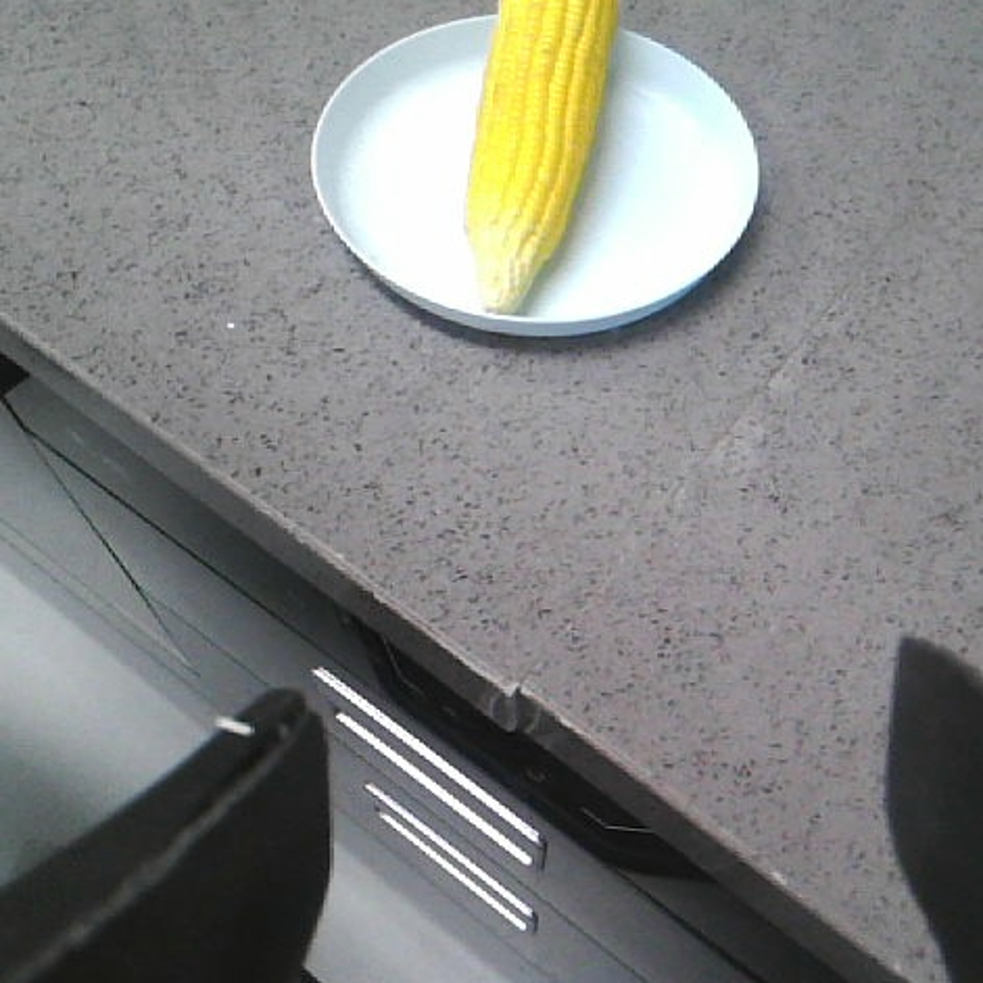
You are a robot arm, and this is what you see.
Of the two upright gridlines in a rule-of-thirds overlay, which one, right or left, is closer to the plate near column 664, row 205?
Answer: right
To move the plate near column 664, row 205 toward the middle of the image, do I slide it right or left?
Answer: left
